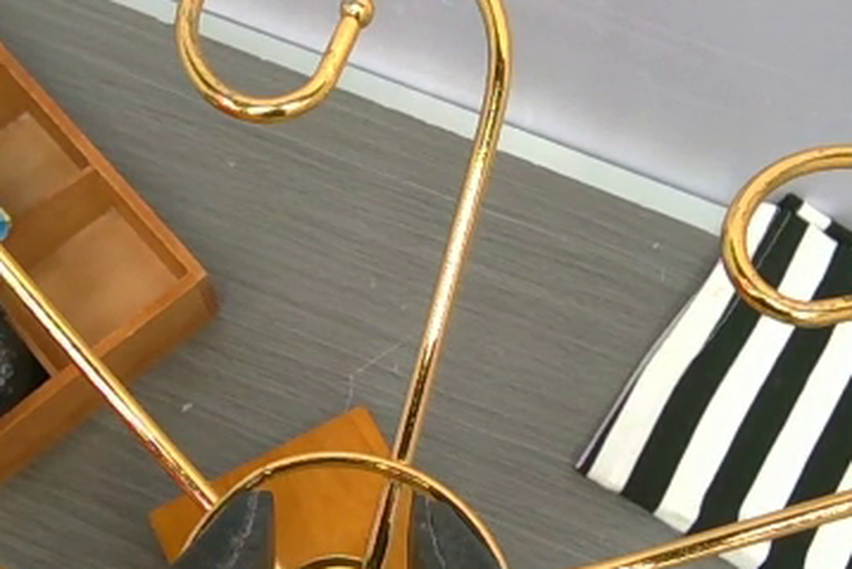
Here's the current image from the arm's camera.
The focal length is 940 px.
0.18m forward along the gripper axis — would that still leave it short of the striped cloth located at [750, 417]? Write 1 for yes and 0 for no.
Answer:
1
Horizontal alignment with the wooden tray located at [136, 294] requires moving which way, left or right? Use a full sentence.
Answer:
To grasp the wooden tray, the jaws have to slide left.
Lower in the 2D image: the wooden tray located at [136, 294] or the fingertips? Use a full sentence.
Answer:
In the 2D image, the fingertips appear lower than the wooden tray located at [136, 294].
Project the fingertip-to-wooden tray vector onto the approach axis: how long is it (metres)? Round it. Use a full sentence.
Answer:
Moving straight along its axis, the tool tip reaches the level of the wooden tray after 0.29m.
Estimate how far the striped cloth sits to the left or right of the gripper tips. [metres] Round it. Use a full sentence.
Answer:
Measured sideways from the fingers, the position of the striped cloth is 0.21m right.
